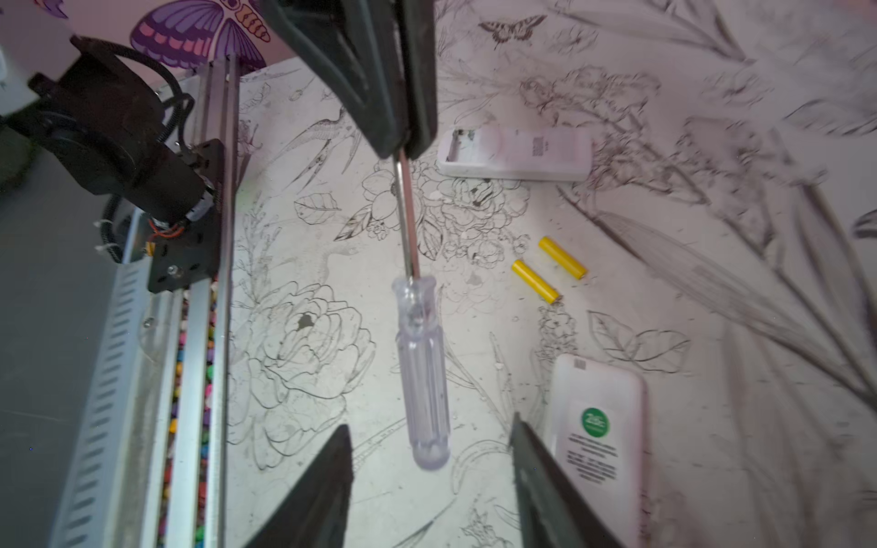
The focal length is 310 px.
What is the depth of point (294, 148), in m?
0.388
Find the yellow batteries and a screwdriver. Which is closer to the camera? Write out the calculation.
Yellow batteries: pixel (536, 281), depth ~ 24.6 cm
Screwdriver: pixel (423, 370), depth ~ 10.8 cm
Comparison: 10.8 < 24.6
Closer to the camera: screwdriver
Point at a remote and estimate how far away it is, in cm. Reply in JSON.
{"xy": [597, 427], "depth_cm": 18.9}
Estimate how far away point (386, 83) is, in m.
0.079
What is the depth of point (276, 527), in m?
0.060
